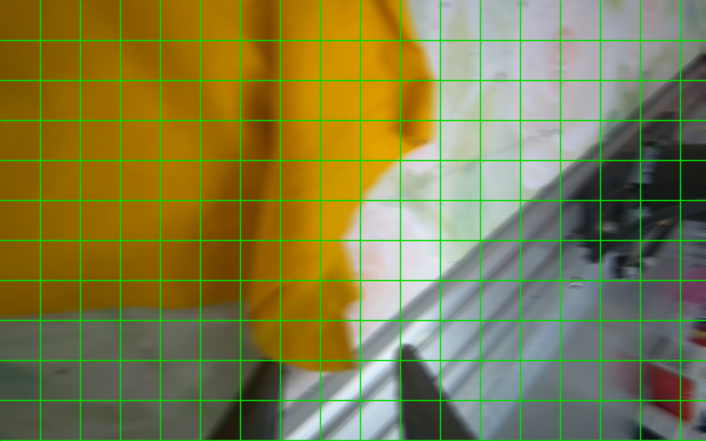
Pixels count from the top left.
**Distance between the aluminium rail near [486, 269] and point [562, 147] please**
around 10.6 centimetres

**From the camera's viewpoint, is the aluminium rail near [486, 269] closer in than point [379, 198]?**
nope

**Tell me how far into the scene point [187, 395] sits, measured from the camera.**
around 9.1 centimetres

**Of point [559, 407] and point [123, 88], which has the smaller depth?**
point [123, 88]

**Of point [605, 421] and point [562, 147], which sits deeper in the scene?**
point [605, 421]

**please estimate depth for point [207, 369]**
around 9.3 centimetres

